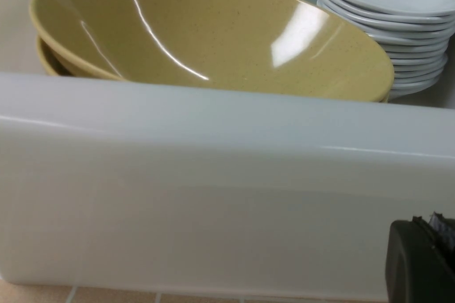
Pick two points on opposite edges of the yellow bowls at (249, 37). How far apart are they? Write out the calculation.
Actual span ~ 22.1 cm
Endpoints: (31, 19), (382, 49)
Apparent span = sqrt((382 - 31)**2 + (49 - 19)**2) = 352 px
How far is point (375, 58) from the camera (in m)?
0.288
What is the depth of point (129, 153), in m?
0.119
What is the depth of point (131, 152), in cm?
11.9
